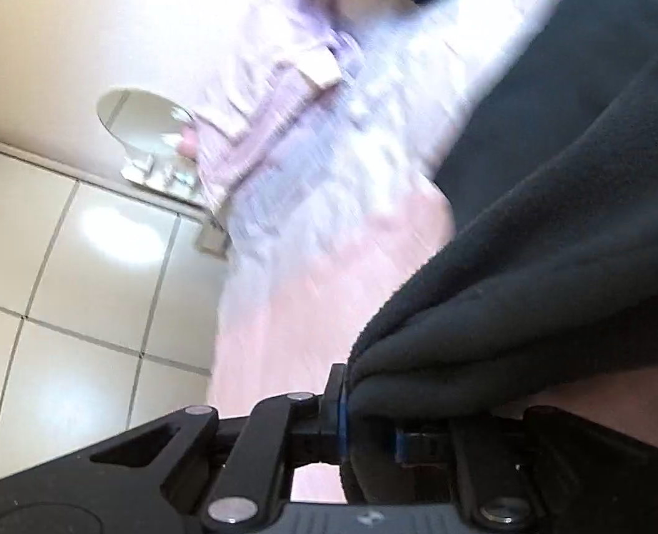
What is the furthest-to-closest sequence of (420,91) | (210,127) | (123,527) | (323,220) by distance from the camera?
(210,127) → (323,220) → (420,91) → (123,527)

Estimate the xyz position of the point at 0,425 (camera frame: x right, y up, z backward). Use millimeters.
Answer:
(-1596, -737, -1776)

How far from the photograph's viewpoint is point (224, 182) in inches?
49.08

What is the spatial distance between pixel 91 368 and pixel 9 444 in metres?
0.597

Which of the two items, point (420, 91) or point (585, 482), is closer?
point (585, 482)

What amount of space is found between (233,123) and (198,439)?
45.29 inches

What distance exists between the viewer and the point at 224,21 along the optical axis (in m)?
1.425

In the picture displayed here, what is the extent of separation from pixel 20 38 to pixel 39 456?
1.827 metres

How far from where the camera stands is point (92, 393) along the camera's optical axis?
2.047 m

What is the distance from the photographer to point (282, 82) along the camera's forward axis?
977 mm

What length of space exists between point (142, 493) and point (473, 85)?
56.2 centimetres

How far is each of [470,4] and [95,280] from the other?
2131 millimetres

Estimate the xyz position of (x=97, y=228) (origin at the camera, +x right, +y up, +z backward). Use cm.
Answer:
(-117.6, 19.3, -218.4)

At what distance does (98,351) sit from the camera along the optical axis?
6.936 ft

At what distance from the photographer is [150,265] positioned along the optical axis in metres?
2.281

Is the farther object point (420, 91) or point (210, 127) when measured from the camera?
point (210, 127)

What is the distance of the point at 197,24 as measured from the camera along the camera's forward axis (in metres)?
1.428

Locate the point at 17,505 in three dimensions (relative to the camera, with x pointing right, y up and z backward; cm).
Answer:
(-5.0, -3.7, -5.5)

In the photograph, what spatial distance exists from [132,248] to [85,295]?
1.120 feet

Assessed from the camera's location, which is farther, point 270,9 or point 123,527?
point 270,9

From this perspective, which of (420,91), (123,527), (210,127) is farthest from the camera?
(210,127)

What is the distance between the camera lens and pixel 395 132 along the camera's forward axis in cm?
69.4

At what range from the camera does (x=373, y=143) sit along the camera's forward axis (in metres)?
0.760
